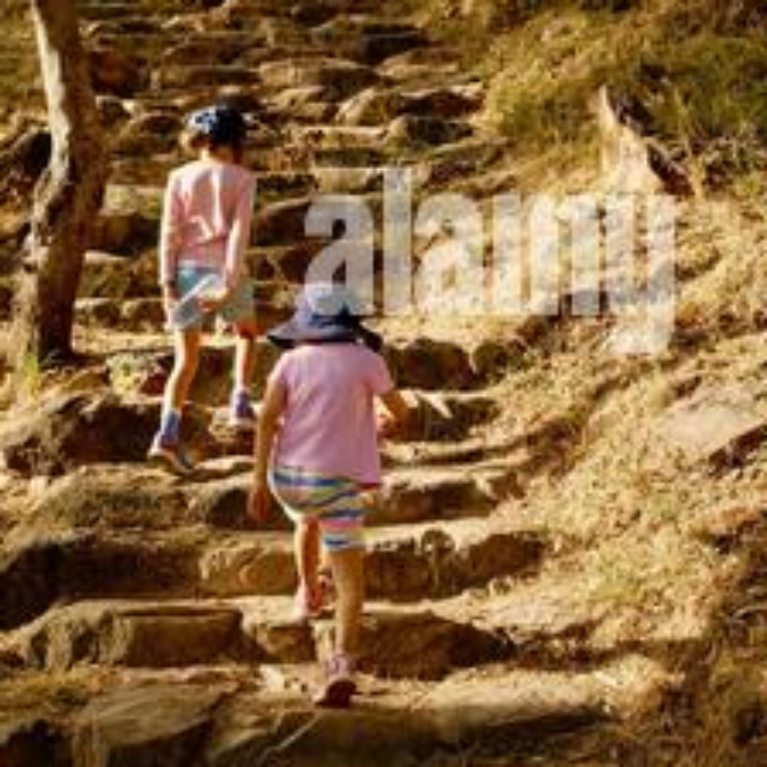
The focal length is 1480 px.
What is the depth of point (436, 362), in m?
6.158
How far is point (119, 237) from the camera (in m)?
7.371
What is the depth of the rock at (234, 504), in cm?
509.4
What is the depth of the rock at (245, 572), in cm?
483.6
